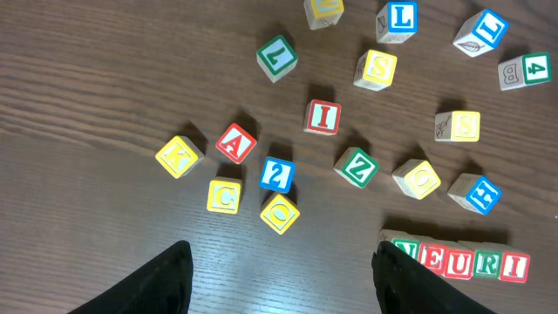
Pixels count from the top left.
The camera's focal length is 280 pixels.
[INFO] the blue-framed block located at (268,186) breadth (mm): 30
[INFO] the yellow block located at (280,214) breadth (mm): 32
[INFO] the green-faced cube located at (275,56) camera distance (mm): 271
